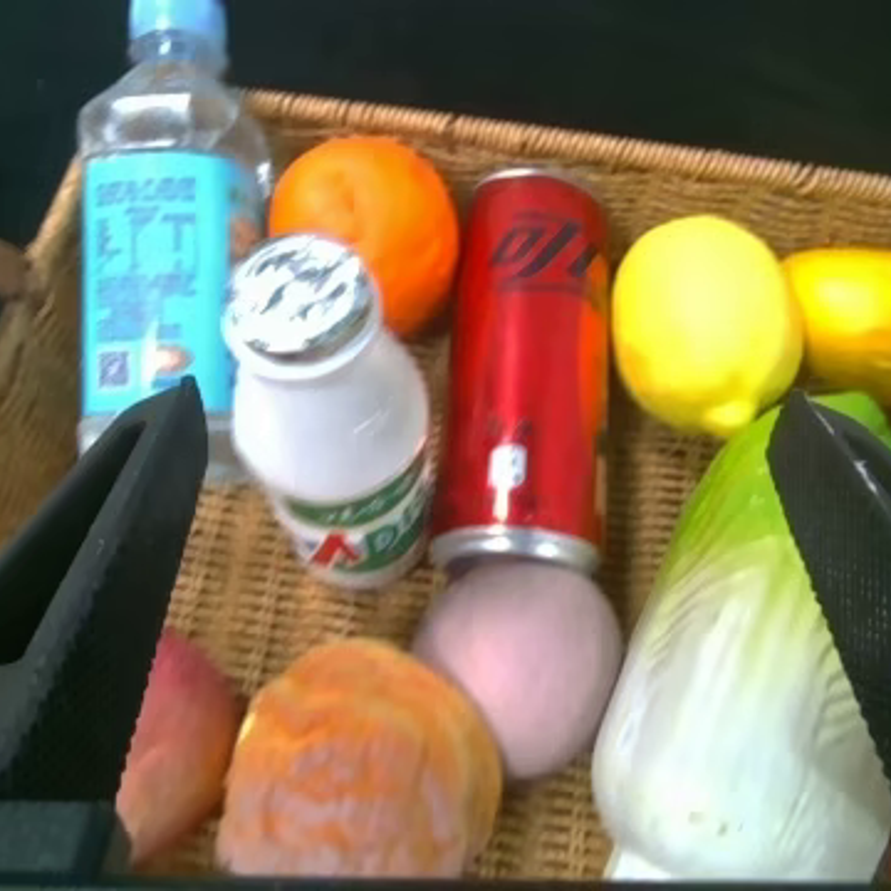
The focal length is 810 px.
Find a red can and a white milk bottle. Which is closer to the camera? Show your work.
Red can: at (518, 498), depth ≈ 24.5 cm
White milk bottle: at (330, 392), depth ≈ 17.5 cm
Depths: 17.5 < 24.5
Closer to the camera: white milk bottle
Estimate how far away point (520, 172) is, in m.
0.302
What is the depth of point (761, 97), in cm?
38.9
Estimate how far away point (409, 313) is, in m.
0.285
